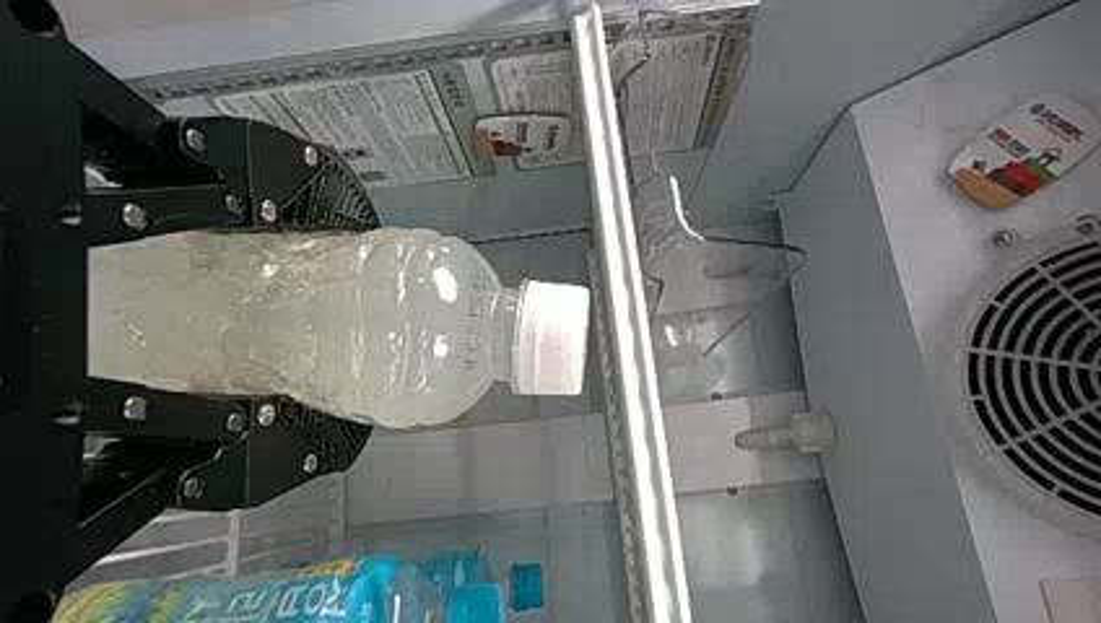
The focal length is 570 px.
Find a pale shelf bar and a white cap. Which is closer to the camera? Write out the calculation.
Pale shelf bar: at (632, 325), depth ≈ 23.5 cm
White cap: at (551, 338), depth ≈ 14.3 cm
Comparison: 14.3 < 23.5
Closer to the camera: white cap
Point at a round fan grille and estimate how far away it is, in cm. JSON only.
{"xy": [1045, 375], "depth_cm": 31.2}
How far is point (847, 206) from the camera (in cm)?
43.9
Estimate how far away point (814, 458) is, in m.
0.526
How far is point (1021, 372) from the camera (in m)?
0.319
